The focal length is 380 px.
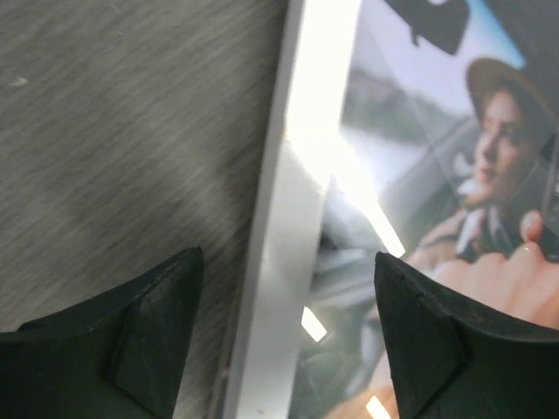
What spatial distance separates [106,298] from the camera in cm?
9.5

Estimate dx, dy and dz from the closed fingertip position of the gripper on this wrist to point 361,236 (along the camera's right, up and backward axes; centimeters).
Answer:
(3.2, 0.7, -1.3)

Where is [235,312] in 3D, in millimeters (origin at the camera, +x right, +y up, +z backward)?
(-18, -42, -154)

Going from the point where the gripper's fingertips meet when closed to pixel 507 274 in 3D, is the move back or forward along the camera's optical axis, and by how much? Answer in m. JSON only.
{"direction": "forward", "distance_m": 0.040}

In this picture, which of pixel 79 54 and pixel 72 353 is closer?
pixel 72 353

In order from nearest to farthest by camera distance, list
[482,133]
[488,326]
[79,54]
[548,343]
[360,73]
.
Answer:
[548,343]
[488,326]
[79,54]
[360,73]
[482,133]

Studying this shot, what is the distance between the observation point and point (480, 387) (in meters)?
0.06

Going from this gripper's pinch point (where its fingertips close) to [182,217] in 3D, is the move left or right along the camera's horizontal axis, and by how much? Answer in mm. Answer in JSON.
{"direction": "left", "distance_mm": 39}

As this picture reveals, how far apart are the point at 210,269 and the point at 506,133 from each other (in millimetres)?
153

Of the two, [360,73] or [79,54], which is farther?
[360,73]

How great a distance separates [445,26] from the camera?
16.4 centimetres

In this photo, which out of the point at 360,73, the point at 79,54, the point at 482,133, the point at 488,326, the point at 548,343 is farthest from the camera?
the point at 482,133

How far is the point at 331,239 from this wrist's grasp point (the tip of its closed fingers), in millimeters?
22

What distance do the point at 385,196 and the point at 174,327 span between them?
0.10 metres

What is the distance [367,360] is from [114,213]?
0.12m

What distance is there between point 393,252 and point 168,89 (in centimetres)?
11.5

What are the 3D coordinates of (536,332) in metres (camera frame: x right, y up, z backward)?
(0.048, -0.023, -0.067)

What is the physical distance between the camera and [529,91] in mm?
181

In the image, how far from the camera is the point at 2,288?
12.9 centimetres

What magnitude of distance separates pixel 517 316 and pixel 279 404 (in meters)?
0.14

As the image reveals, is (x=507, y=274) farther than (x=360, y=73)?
Yes

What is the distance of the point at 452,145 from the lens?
17.1cm

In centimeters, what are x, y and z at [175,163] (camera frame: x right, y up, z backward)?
(-3.8, 1.7, -14.0)

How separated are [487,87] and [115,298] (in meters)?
0.18

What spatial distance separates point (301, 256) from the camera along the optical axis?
0.14 metres

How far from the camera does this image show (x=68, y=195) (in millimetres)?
131

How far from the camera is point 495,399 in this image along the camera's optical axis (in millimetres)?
60
